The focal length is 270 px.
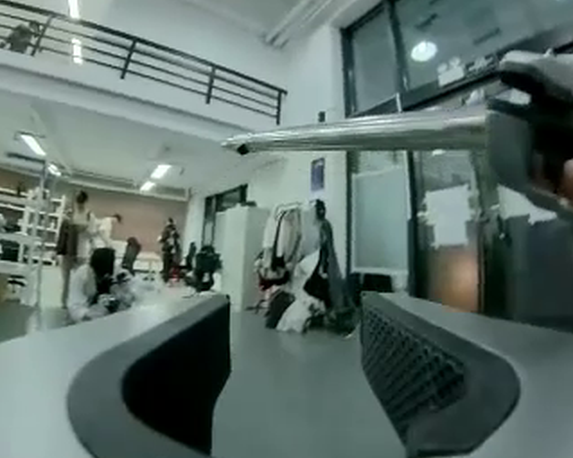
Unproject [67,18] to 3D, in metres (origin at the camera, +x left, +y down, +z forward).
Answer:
(3.236, -2.784, 2.506)

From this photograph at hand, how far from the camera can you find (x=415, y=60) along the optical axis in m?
2.888

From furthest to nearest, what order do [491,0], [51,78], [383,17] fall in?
[383,17]
[51,78]
[491,0]

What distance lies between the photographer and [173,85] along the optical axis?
11.354 ft

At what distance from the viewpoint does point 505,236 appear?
2.125m

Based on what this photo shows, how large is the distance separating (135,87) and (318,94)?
8.962ft

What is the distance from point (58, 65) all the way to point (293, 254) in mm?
3839

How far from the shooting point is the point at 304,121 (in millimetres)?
4198

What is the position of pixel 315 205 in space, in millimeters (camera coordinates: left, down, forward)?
(-371, -297, 3512)

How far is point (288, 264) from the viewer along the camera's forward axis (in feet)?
11.856

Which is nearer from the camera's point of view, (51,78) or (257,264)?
(51,78)

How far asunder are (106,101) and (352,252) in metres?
3.850

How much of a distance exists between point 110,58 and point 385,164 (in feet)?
13.651

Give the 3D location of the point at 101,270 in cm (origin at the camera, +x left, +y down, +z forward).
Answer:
(144.7, 38.3, 197.1)

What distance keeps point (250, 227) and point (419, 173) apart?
285.8cm

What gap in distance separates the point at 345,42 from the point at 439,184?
10.079 feet

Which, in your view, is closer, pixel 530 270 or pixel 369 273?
pixel 530 270

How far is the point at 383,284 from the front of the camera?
3.422 metres

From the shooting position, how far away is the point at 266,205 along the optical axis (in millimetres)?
5032

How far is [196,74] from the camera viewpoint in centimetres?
377.4

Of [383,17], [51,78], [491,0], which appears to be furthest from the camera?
[383,17]

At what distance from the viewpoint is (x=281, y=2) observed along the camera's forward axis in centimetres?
426.4

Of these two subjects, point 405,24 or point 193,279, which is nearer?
point 405,24
